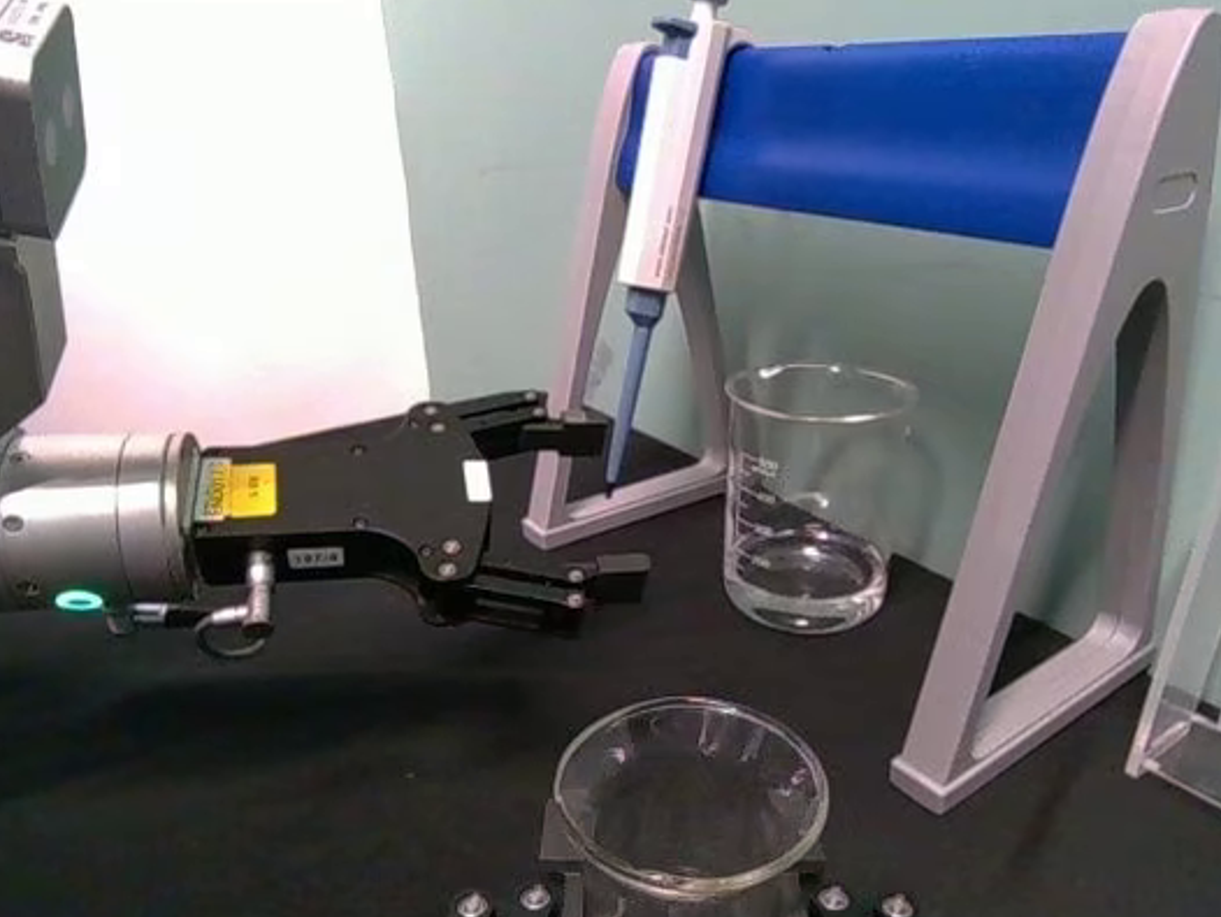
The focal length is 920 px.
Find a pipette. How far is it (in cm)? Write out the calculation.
Pixel: (695, 45)
Edge pixels: (625, 230), (685, 239)
Apparent size = sqrt((685 - 625)**2 + (239 - 230)**2) = 61 px
Actual size ~ 2.9 cm
Distance = focal length * actual size / apparent size = 920 * 2.9 / 61 = 43.7 cm
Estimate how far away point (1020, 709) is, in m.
0.387
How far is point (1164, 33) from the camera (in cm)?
27.6
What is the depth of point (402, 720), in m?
0.407
